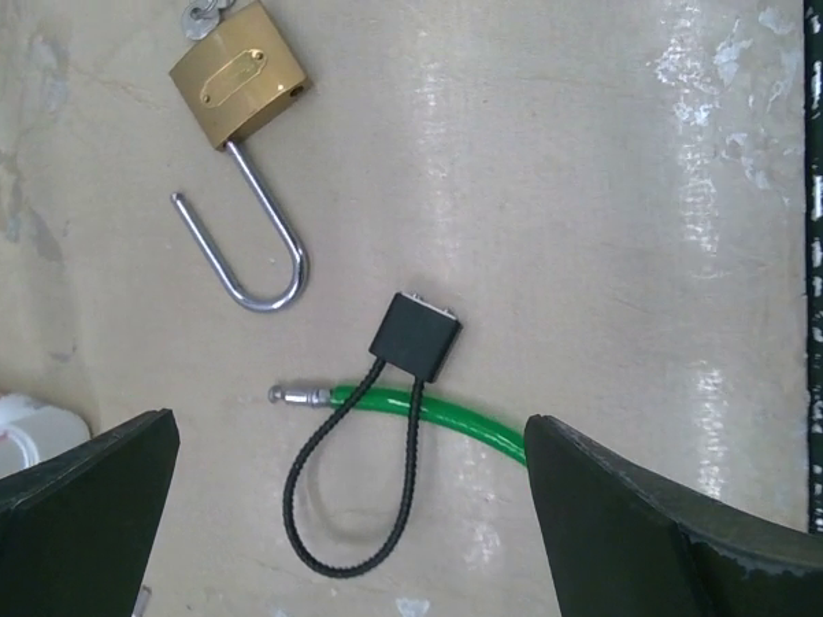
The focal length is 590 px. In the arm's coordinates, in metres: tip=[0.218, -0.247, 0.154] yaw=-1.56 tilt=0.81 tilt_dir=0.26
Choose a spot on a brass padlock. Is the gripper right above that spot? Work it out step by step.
Brass padlock: at (240, 76)
Where the gripper would land: (427, 372)
Error right in the image ≈ -0.088 m
Error up in the image ≈ 0.136 m
Image right, in the arm's axes = (cos(yaw), sin(yaw)) = (cos(-1.56), sin(-1.56)) = (0.011, -1.000)
Image up, in the arm's axes = (-sin(yaw), cos(yaw)) = (1.000, 0.011)
Move = error right · image right + error up · image up = -0.088 · (0.011, -1.000) + 0.136 · (1.000, 0.011) = (0.135, 0.089) m
Goal = tip + move = (0.218, -0.247) + (0.135, 0.089) = (0.353, -0.158) m
Distance to move = √(0.135² + 0.089²) = 0.162 m
Lined up (within 0.02 m)? 0.162 ≥ 0.02, so no
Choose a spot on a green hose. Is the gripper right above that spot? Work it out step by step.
Green hose: at (385, 401)
Where the gripper would land: (427, 372)
Error right in the image ≈ -0.021 m
Error up in the image ≈ -0.016 m
Image right, in the arm's axes = (cos(yaw), sin(yaw)) = (cos(-1.56), sin(-1.56)) = (0.011, -1.000)
Image up, in the arm's axes = (-sin(yaw), cos(yaw)) = (1.000, 0.011)
Move = error right · image right + error up · image up = -0.021 · (0.011, -1.000) + (-0.016) · (1.000, 0.011) = (-0.016, 0.021) m
Goal = tip + move = (0.218, -0.247) + (-0.016, 0.021) = (0.202, -0.226) m
Distance to move = √((-0.016)² + 0.021²) = 0.026 m
Lined up (within 0.02 m)? 0.026 ≥ 0.02, so no
